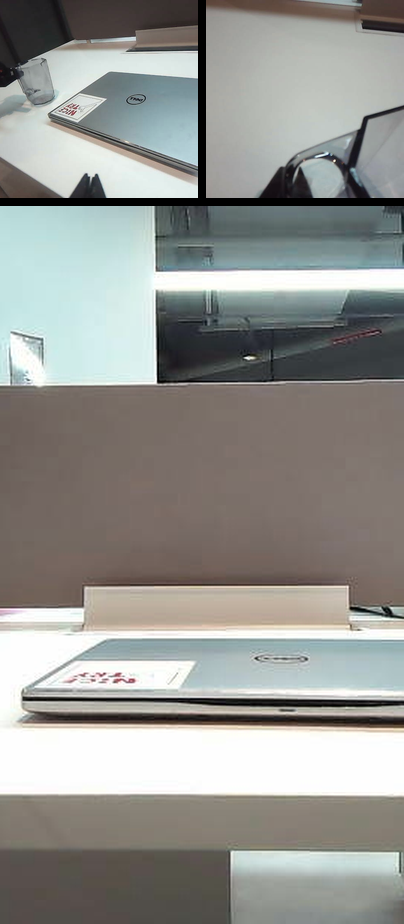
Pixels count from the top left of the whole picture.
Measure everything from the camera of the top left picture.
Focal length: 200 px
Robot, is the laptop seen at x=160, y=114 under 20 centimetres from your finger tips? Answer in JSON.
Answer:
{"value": false}
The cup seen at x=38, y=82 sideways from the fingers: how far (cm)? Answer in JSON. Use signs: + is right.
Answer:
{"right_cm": -17.6}
